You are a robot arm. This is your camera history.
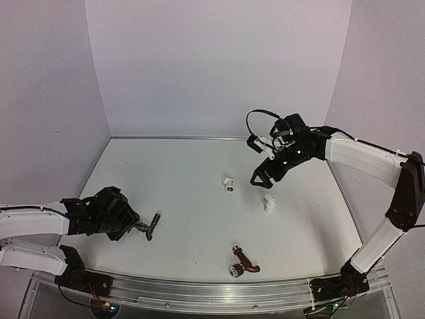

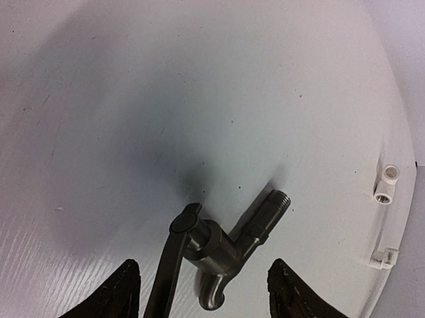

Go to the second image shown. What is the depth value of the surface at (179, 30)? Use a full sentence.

In camera coordinates, the surface at (179, 30) has a depth of 13.8 cm.

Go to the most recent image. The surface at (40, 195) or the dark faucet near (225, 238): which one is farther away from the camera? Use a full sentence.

For the surface at (40, 195) versus the dark faucet near (225, 238), the deeper object is the dark faucet near (225, 238).

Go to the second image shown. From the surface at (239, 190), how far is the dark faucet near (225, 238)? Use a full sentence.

The segment joining the surface at (239, 190) and the dark faucet near (225, 238) has a length of 4.3 cm.

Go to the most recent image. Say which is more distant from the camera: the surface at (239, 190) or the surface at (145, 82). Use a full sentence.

Out of the surface at (239, 190) and the surface at (145, 82), the one further from the camera is the surface at (239, 190).

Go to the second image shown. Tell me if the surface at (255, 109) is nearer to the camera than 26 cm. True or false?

True.

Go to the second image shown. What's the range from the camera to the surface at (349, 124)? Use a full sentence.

Judging by eye, the surface at (349, 124) is 25.6 cm from the camera.

